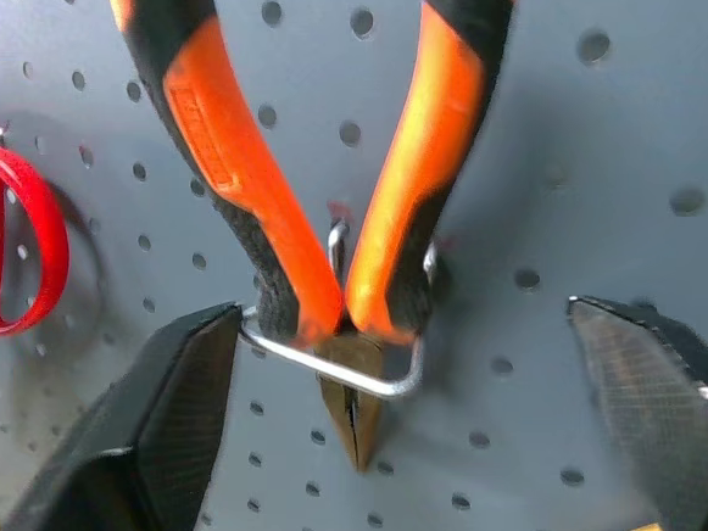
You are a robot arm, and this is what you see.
From the camera, how far is the pliers seen at x=226, y=152? Reply in plain English.
As far as I can tell, the pliers seen at x=226, y=152 are 0.075 m from the camera.

From the camera, how far is the spot at x=525, y=352? Reply in plain English.
As far as I can tell, the spot at x=525, y=352 is 0.132 m from the camera.

From the camera, how far is the spot at x=280, y=63? Reply in plain English.
As far as I can tell, the spot at x=280, y=63 is 0.132 m from the camera.

